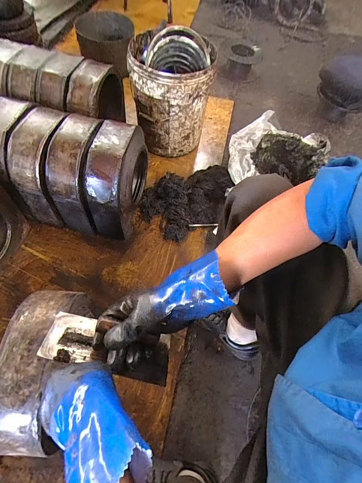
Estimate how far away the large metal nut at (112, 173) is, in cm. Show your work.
Edges: (125, 123), (106, 238)
Actual size ≈ 36.8 cm
Apparent size = √((125 - 106)² + (238 - 123)²) = 117 px
Focal length ≈ 260 px
Distance from the camera = focal length · actual size / apparent size = 260 · 36.8 / 117 = 81.8 cm
